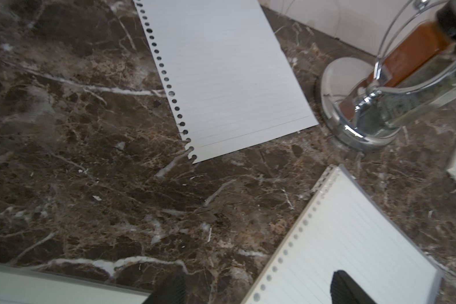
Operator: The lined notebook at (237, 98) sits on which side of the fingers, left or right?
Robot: left
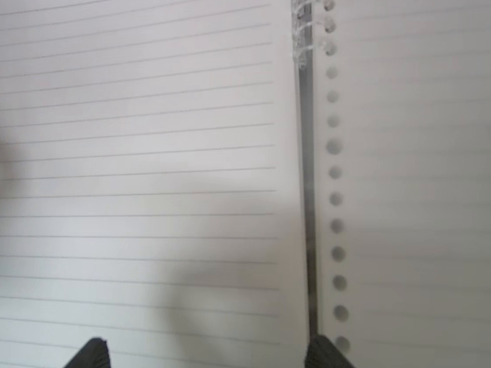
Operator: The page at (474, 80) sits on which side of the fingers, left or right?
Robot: right
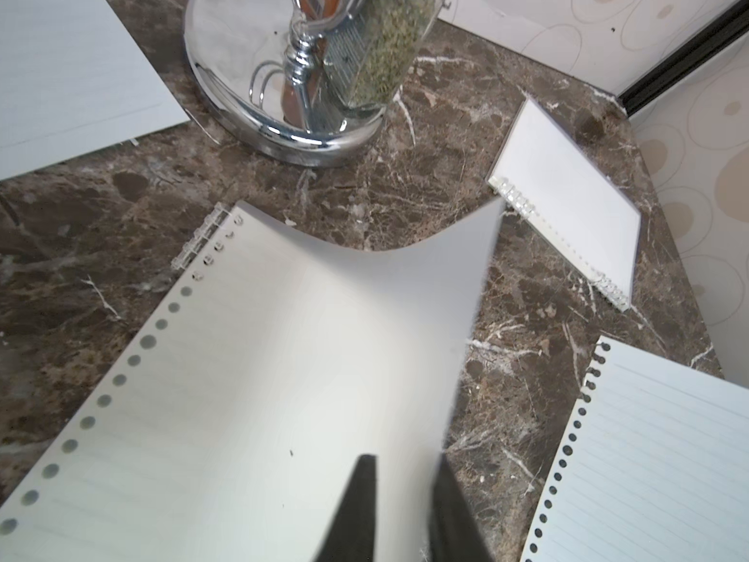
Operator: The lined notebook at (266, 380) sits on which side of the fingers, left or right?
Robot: left
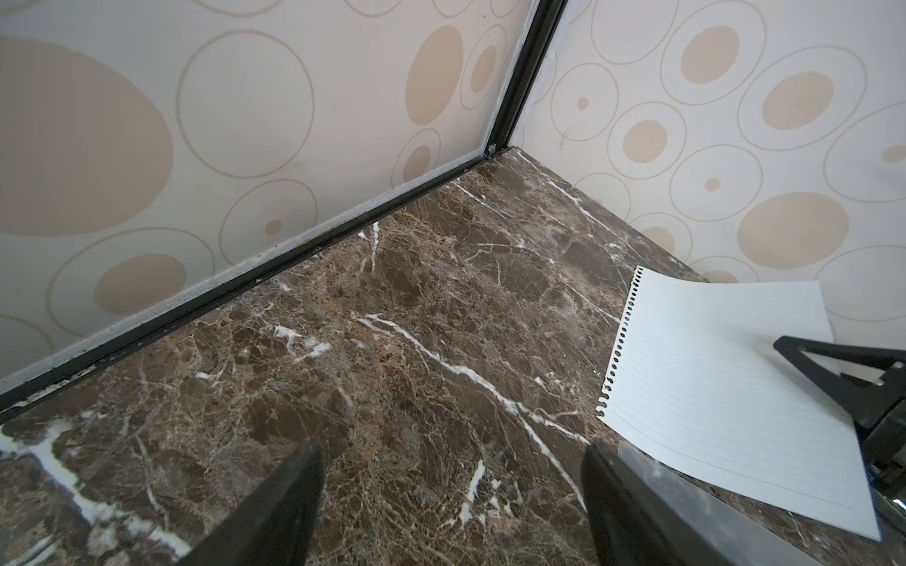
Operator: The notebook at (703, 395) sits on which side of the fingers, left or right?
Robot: right
